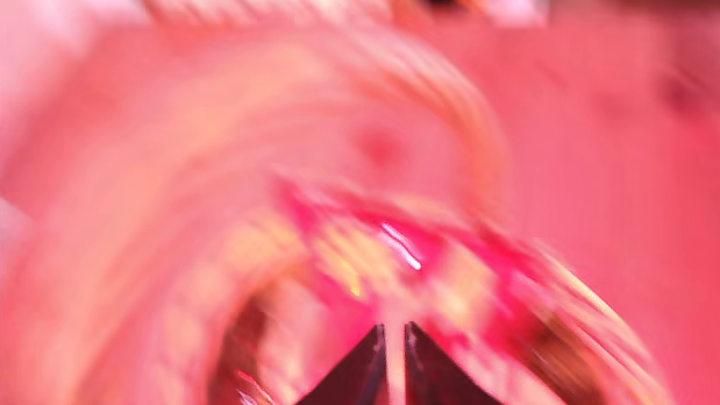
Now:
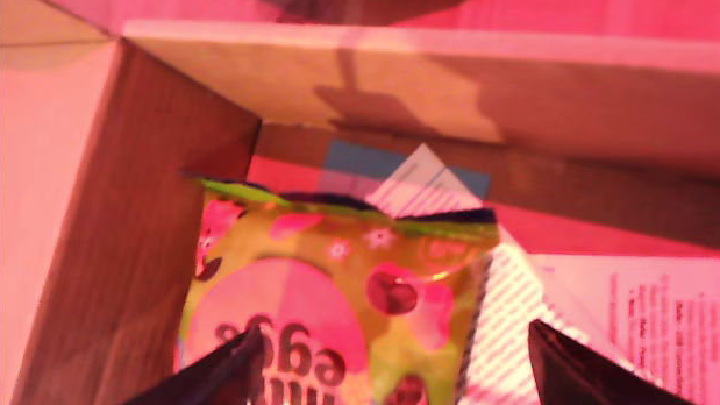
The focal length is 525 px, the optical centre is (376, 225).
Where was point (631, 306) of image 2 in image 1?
out of view
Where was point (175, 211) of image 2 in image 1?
out of view
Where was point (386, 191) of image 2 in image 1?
out of view
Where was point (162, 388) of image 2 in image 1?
on the gripper
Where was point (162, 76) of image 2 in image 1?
out of view
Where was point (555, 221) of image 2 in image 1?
out of view
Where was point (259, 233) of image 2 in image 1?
out of view
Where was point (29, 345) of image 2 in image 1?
out of view
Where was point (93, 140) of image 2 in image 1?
out of view
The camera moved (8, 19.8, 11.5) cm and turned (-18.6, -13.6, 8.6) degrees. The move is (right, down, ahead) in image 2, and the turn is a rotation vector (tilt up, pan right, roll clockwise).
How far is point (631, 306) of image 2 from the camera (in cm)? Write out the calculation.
Same point in image 1: out of view, so can't triangulate
Estimated depth ≈ 13.8 cm
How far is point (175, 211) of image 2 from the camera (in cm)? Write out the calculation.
Same point in image 1: out of view, so can't triangulate
Estimated depth ≈ 18.0 cm
